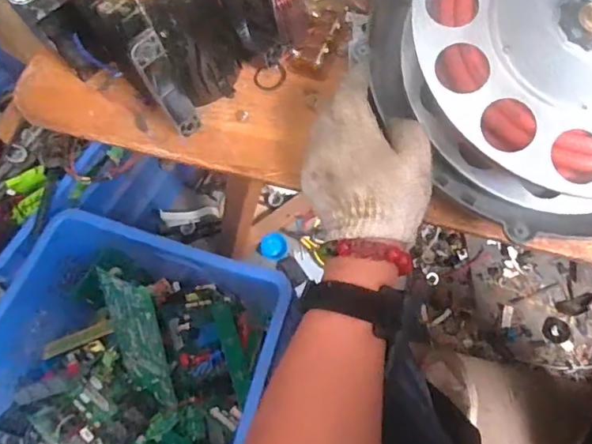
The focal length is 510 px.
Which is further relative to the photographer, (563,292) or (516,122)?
(563,292)

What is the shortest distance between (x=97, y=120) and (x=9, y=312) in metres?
0.497

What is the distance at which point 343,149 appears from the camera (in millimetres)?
361

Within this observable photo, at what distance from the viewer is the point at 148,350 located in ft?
2.599

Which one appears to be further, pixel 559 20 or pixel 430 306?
pixel 430 306

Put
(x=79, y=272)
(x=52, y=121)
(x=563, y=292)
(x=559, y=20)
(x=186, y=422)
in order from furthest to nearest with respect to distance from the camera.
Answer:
(x=563, y=292), (x=79, y=272), (x=186, y=422), (x=52, y=121), (x=559, y=20)

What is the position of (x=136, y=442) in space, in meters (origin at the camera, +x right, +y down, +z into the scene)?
(-0.231, 0.321, 0.827)

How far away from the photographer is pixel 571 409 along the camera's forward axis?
0.978 meters

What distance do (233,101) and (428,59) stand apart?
0.193 m

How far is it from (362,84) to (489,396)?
2.646 ft

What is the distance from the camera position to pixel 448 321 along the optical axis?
1.108 metres

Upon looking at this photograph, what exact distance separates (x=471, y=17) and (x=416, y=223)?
161 mm

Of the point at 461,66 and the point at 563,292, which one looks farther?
the point at 563,292

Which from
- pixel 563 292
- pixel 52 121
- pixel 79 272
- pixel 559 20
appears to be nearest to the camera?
pixel 559 20

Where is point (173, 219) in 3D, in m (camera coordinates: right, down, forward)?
(-0.270, -0.012, 1.190)

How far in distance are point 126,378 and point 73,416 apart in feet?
0.308

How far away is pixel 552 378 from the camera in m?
0.998

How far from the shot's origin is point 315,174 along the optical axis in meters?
0.390

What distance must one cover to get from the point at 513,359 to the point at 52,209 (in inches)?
36.00

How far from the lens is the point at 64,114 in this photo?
486 millimetres

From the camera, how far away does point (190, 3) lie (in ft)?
1.220

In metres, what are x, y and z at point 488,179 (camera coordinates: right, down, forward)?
(0.155, -0.035, 0.396)

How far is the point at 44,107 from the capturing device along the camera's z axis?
492 mm
